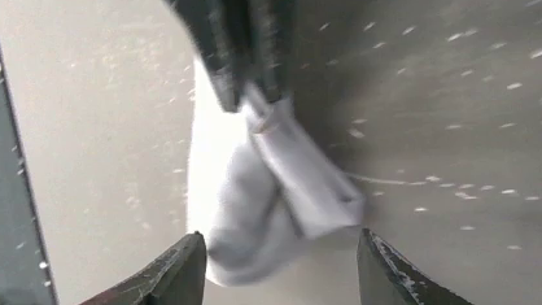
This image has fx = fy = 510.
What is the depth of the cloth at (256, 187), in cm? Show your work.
Physical size ≈ 6.8 cm
Opposite edges: (195, 79), (295, 255)
Apparent size = √((295 − 195)² + (255 − 79)²) = 202 px
Depth = focal length × physical size ÷ apparent size = 510 × 6.8 ÷ 202 = 17.2 cm
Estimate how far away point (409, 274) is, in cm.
11.0
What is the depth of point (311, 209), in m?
0.167
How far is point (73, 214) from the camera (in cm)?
24.7
